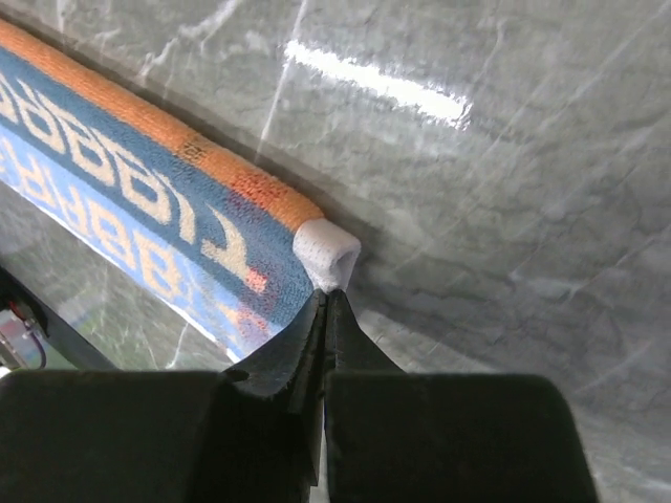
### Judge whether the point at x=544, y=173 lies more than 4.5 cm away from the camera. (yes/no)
Yes.

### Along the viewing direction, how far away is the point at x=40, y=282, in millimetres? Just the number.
445

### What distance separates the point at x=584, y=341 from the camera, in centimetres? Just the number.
10.9

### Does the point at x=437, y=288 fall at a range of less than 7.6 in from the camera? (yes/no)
Yes.

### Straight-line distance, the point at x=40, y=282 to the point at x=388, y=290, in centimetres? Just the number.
46.1

